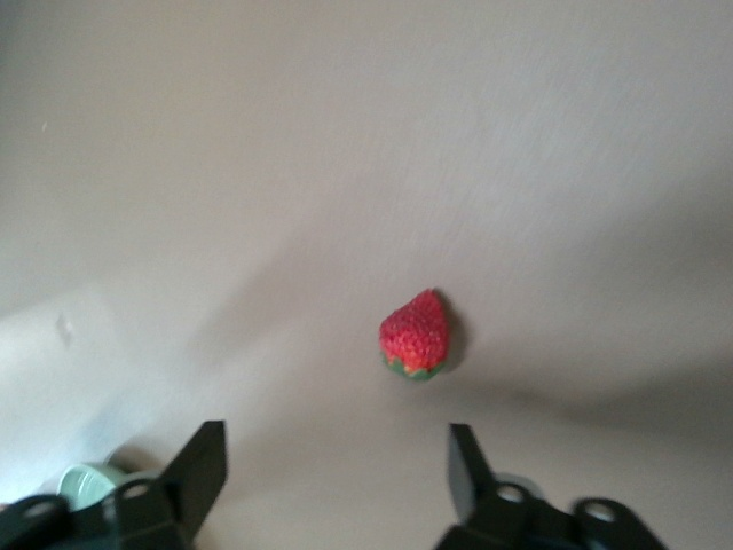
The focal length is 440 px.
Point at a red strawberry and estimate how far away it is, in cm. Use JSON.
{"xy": [414, 335], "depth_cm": 19.0}
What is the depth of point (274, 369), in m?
0.276
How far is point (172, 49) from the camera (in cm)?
27.2
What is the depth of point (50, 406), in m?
0.482
